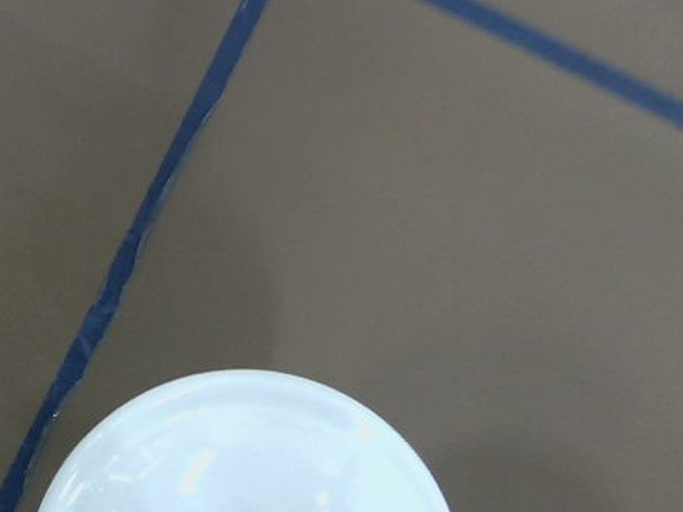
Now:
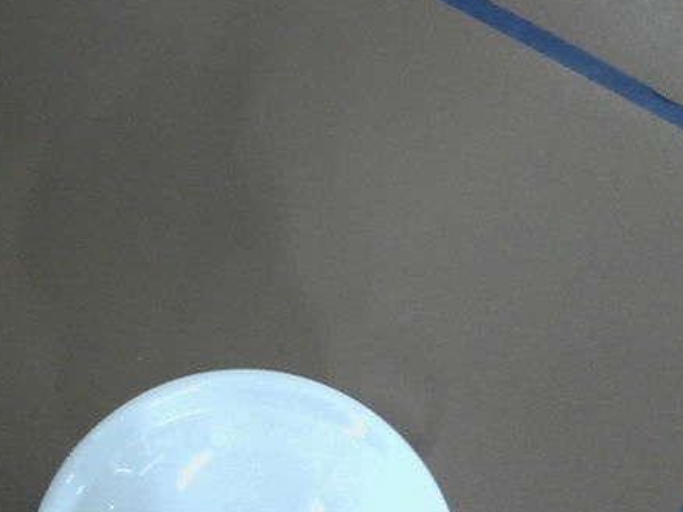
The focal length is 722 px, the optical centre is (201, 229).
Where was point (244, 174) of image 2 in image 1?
[543, 369]
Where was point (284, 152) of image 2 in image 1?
[587, 341]
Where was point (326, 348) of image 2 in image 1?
out of view
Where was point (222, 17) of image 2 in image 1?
[503, 190]
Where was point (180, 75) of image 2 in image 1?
[461, 258]
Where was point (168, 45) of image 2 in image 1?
[444, 225]
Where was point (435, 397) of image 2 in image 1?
out of view
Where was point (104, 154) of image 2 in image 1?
[381, 355]
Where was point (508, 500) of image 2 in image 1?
out of view
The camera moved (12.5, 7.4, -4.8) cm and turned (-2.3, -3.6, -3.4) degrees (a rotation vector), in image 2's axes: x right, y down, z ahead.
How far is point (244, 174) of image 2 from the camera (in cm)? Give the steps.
Match in image 1: (543, 369)
Lens distortion: small
Corrected for the turn = (543, 369) rotated by (2.3, 3.6, 3.4) degrees = (589, 365)
Disparity in x = 589 - 244 = 345 px
Pixels from centre = 589 - 201 = 388 px
Depth = (focal length * move right - pixels from centre * move ahead) / disparity = (722 * 12.5 - 388 * (-4.8)) / 345 = (9025 - (-1862.4)) / 345 = 10887.4 / 345 = 31.6 cm
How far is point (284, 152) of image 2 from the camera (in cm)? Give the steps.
Match in image 1: (587, 341)
Lens distortion: small
Corrected for the turn = (587, 341) rotated by (2.3, 3.6, 3.4) degrees = (638, 340)
Disparity in x = 638 - 284 = 354 px
Pixels from centre = 638 - 201 = 437 px
Depth = (focal length * move right - pixels from centre * move ahead) / disparity = (722 * 12.5 - 437 * (-4.8)) / 354 = (9025 - (-2097.6)) / 354 = 11122.6 / 354 = 31.4 cm
